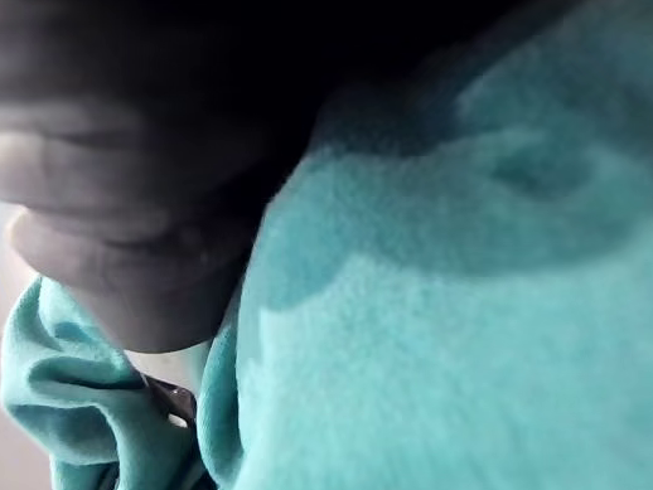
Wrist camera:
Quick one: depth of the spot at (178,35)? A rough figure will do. It's 7 cm away.
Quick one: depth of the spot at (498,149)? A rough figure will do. It's 6 cm away.
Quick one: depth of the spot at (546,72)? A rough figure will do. It's 7 cm away.
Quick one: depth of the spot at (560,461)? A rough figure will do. It's 5 cm away.
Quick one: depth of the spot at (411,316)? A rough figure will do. It's 6 cm away.
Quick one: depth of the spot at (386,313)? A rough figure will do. It's 6 cm away.
